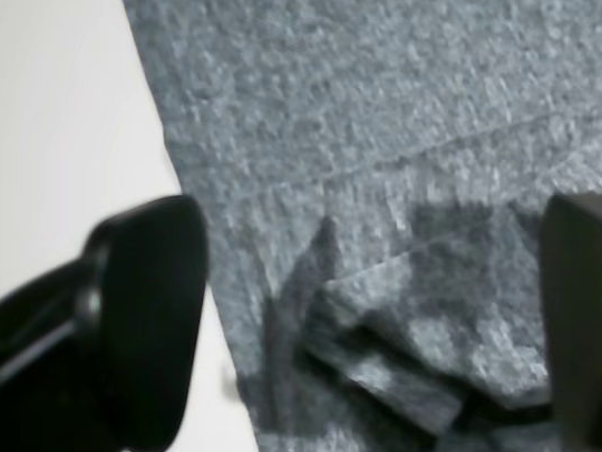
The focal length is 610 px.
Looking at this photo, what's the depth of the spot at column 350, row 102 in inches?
~10.3in

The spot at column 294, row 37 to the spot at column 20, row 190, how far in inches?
~6.9in

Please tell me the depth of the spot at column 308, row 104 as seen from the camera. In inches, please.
~10.7in

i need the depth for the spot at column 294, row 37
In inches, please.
~10.9in

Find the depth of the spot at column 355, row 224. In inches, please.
~10.0in

